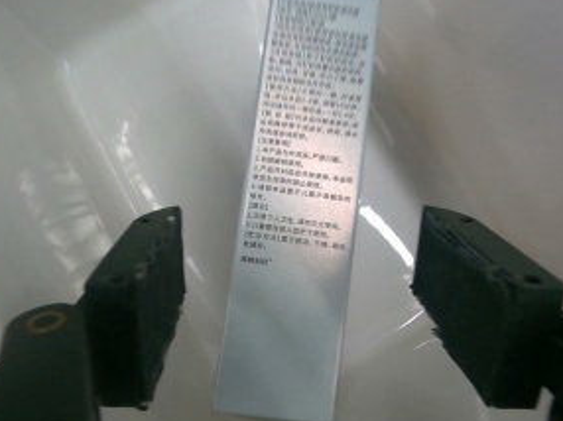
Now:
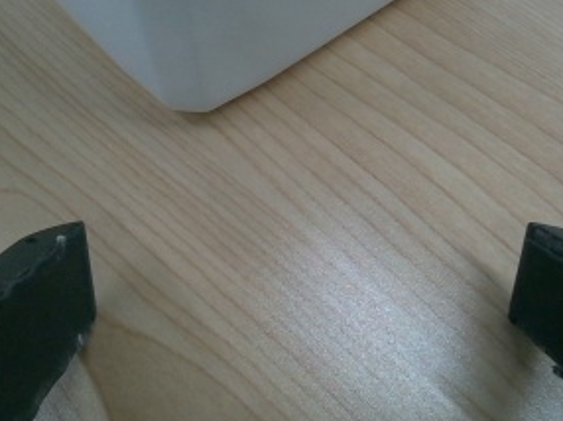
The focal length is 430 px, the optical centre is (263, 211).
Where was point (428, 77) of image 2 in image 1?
[395, 396]
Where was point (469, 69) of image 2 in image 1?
[423, 394]
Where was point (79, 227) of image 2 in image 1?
on the gripper
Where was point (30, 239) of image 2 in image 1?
on the gripper
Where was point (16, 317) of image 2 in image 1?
on the gripper
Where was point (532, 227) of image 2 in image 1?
on the gripper
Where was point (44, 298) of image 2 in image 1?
on the gripper
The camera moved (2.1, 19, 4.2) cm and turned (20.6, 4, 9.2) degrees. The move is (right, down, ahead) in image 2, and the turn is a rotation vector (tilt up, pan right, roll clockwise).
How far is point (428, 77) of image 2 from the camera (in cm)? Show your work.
In image 1: (395, 396)
Lens distortion: small
Corrected for the turn = (395, 396) rotated by (-20.6, -4, -9.2) degrees = (440, 585)
Shift in y = 585 - 77 = 508 px
Pixels from centre = 585 - 211 = 374 px
Depth = (focal length * move down - pixels from centre * move ahead) / shift = (430 * 19 - 374 * 4.2) / 508 = (8170 - 1570.8) / 508 = 6599.2 / 508 = 13.0 cm
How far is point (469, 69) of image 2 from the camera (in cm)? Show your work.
In image 1: (423, 394)
Lens distortion: small
Corrected for the turn = (423, 394) rotated by (-20.6, -4, -9.2) degrees = (471, 574)
Shift in y = 574 - 69 = 505 px
Pixels from centre = 574 - 211 = 363 px
Depth = (focal length * move down - pixels from centre * move ahead) / shift = (430 * 19 - 363 * 4.2) / 505 = (8170 - 1524.6) / 505 = 6645.4 / 505 = 13.2 cm
